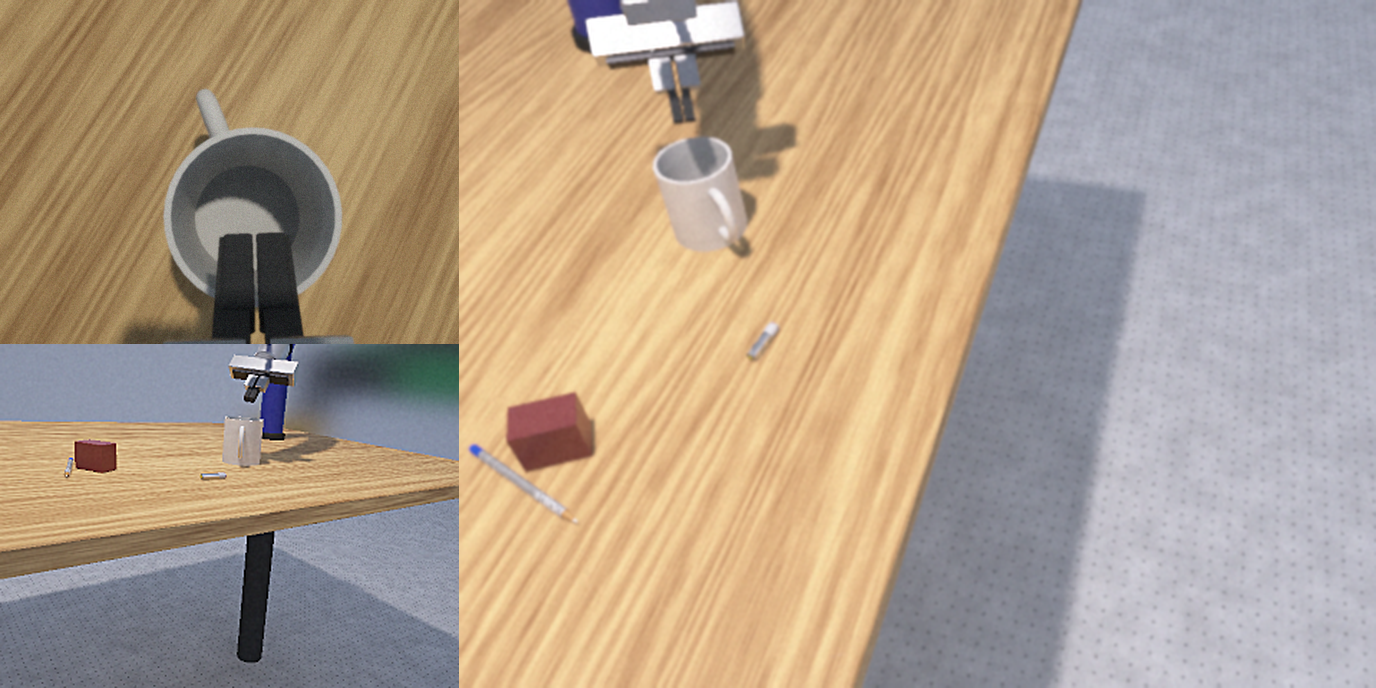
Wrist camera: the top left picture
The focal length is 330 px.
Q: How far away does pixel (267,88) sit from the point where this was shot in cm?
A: Measured from the camera, pixel (267,88) is 24.6cm away.
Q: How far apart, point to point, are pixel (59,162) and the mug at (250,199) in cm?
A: The estimated distance from the mug at (250,199) to pixel (59,162) is 13.8cm.
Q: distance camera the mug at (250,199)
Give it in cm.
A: Seen from the camera, the mug at (250,199) lies at a depth of 23.0cm.
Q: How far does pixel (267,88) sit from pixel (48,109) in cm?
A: The estimated distance from pixel (267,88) to pixel (48,109) is 16.0cm.
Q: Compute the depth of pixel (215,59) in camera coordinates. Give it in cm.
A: The range from the camera to pixel (215,59) is 25.1cm.
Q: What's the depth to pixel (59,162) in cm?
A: Along the camera's viewing axis, pixel (59,162) is 24.1cm out.
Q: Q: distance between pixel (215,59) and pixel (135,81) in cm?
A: The actual distance between pixel (215,59) and pixel (135,81) is close to 6.2cm.
